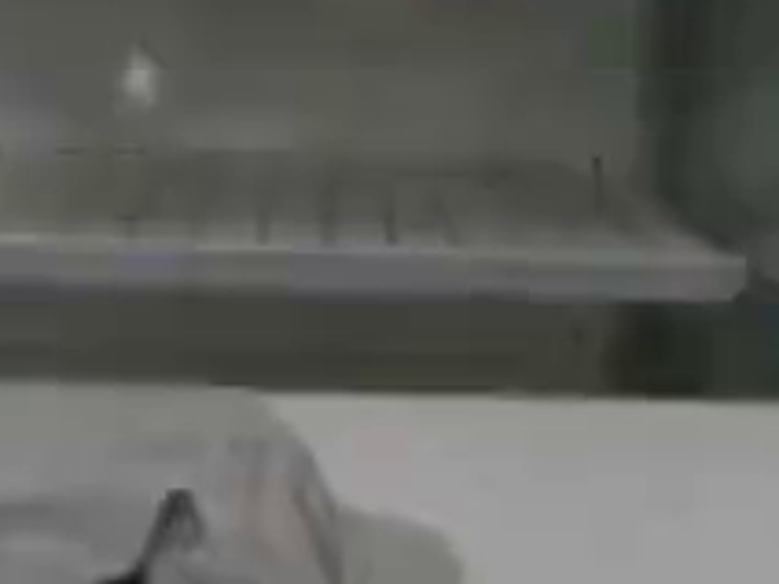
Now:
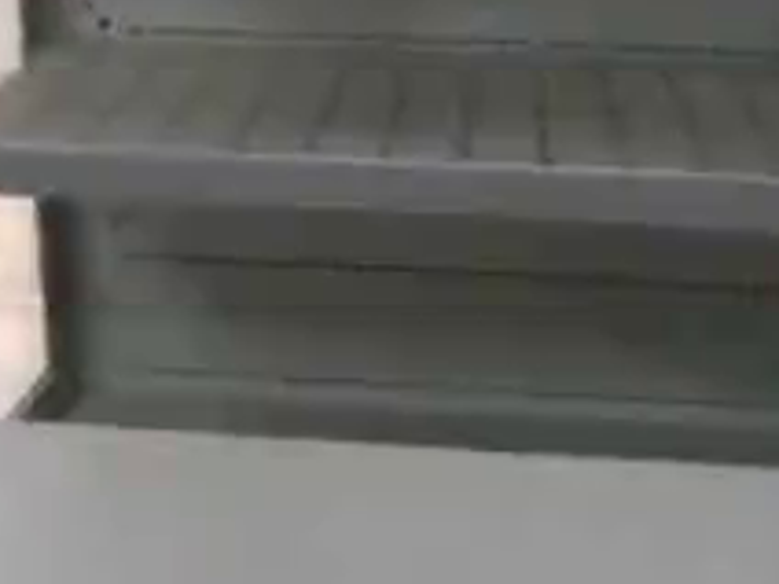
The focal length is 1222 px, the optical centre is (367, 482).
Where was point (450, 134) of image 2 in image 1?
[190, 220]
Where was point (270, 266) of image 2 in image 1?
[46, 349]
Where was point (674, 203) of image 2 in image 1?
[361, 272]
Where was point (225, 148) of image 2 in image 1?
out of view
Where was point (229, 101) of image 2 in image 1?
out of view
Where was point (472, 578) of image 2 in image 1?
[73, 451]
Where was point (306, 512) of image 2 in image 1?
out of view
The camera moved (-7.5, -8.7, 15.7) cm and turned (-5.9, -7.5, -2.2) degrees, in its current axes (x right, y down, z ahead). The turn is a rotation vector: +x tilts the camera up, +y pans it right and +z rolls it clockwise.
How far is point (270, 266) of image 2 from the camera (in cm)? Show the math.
Match in image 1: (46, 349)
Lens distortion: small
With the camera's turn undone = (46, 349) rotated by (5.9, 7.5, 2.2) degrees = (216, 215)
Disparity in x = 216 - 270 = -54 px
Pixels from centre = 216 - 367 = -151 px
Depth = (focal length * move right - pixels from centre * move ahead) / disparity = (1222 * (-7.5) - (-151) * 15.7) / (-54) = (-9165 - (-2370.7)) / (-54) = -6794.3 / (-54) = 125.8 cm
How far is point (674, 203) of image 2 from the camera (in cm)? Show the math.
Match in image 1: (361, 272)
Lens distortion: small
With the camera's turn undone = (361, 272) rotated by (5.9, 7.5, 2.2) degrees = (534, 140)
Disparity in x = 534 - 674 = -140 px
Pixels from centre = 534 - 367 = 167 px
Depth = (focal length * move right - pixels from centre * move ahead) / disparity = (1222 * (-7.5) - 167 * 15.7) / (-140) = (-9165 - 2621.9) / (-140) = -11786.9 / (-140) = 84.2 cm
